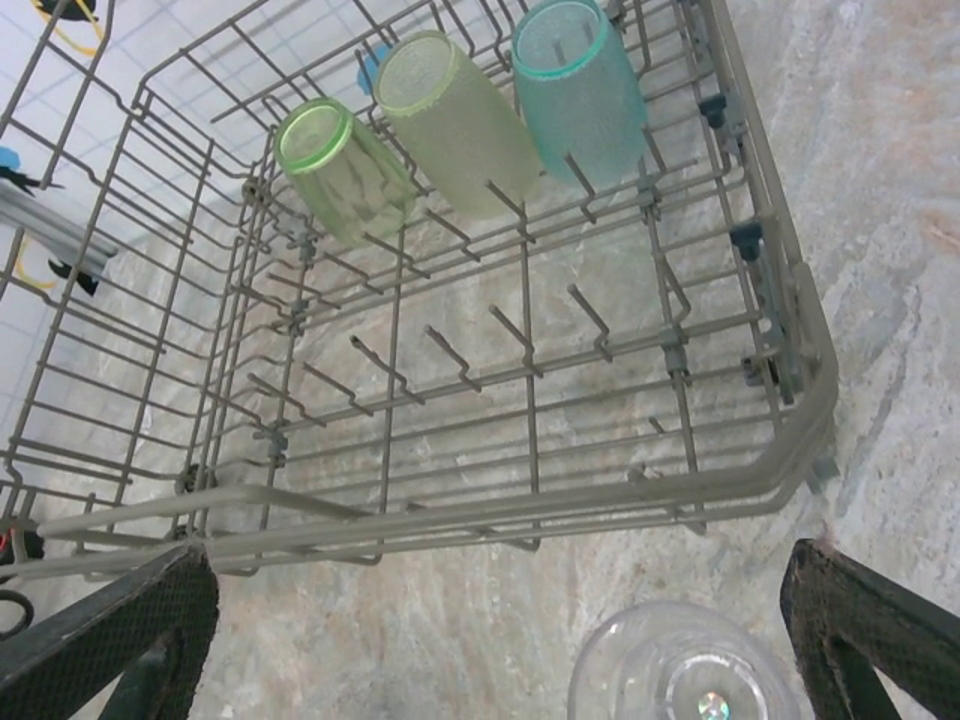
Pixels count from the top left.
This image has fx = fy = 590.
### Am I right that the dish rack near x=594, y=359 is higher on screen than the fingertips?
Yes.

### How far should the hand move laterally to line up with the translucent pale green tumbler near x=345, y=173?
Maybe 10.7 cm left.

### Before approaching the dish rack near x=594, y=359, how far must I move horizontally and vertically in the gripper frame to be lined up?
Shift 6.5 cm right and 9.4 cm down.

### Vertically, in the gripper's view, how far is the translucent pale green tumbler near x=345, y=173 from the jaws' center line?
About 1.0 cm up.

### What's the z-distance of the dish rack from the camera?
38.3 cm.

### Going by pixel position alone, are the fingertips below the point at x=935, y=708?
No.

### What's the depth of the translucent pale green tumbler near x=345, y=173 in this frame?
It's roughly 41.9 cm from the lens.

